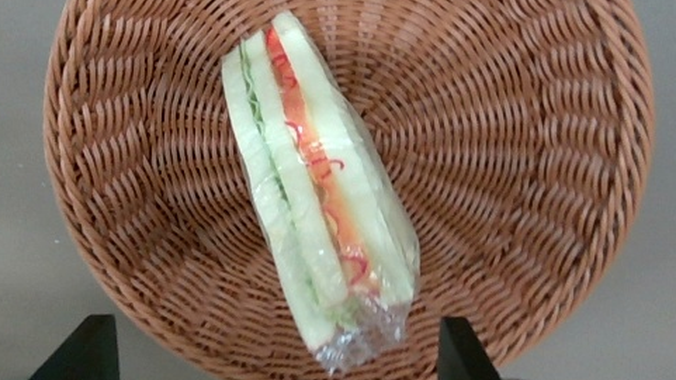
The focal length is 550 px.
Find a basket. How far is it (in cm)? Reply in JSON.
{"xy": [503, 85], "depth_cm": 29.1}
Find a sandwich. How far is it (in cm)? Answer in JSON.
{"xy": [316, 193], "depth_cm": 22.5}
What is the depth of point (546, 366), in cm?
36.0
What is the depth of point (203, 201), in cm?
31.9
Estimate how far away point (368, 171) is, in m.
0.227
